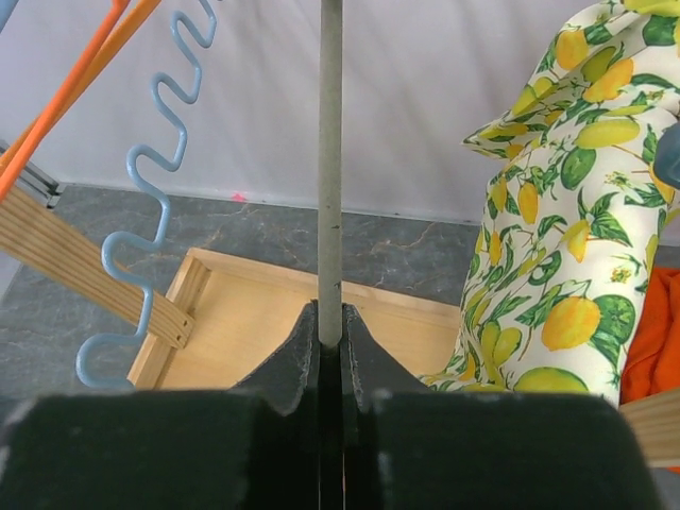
The spot at pixel x=476, y=210 appears at a camera distance of 0.606m.
As for the spot at pixel x=520, y=35 and the spot at pixel x=202, y=241, the farther away is the spot at pixel x=202, y=241.
Seen from the camera, the spot at pixel x=198, y=234 lies at a depth of 0.684m.
